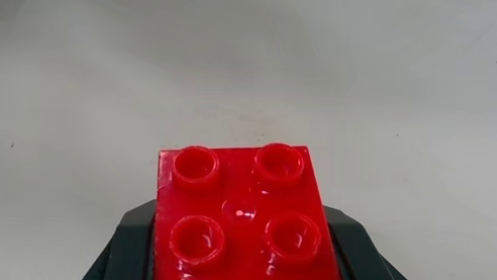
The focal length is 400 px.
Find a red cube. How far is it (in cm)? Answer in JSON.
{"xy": [247, 277], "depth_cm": 6.6}
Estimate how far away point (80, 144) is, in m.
0.128
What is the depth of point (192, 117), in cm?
13.6
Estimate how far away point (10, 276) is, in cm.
10.3
